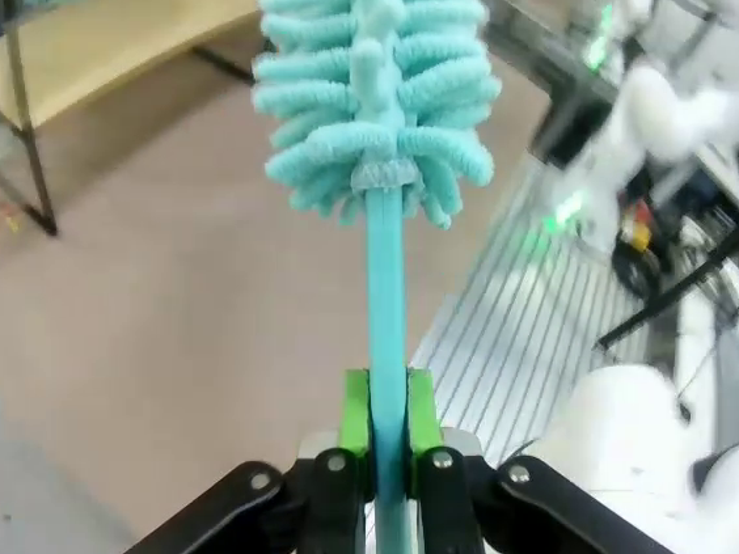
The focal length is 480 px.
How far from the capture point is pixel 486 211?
757 millimetres

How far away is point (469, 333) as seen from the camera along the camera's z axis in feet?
2.63

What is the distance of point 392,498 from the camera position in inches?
5.08

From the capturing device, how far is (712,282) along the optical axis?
997mm

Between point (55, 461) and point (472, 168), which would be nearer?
point (472, 168)

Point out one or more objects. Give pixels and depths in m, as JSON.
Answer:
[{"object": "fluffy teal duster", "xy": [375, 76], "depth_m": 0.109}]

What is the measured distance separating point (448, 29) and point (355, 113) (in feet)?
0.12

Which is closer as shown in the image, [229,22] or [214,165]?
[229,22]

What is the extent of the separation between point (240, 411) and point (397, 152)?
1.347ft

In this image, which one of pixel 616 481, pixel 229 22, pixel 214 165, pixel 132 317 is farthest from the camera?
pixel 214 165

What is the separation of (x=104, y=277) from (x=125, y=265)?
0.094 ft

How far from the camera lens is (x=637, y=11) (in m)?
1.48

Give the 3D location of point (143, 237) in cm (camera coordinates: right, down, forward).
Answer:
(-26.8, -4.7, 52.1)

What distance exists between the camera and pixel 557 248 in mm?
1002

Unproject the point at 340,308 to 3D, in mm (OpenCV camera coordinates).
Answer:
(-35, 38, 571)

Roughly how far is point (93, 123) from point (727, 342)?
1.34 meters

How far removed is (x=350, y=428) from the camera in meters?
0.12

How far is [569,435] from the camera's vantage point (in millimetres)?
364
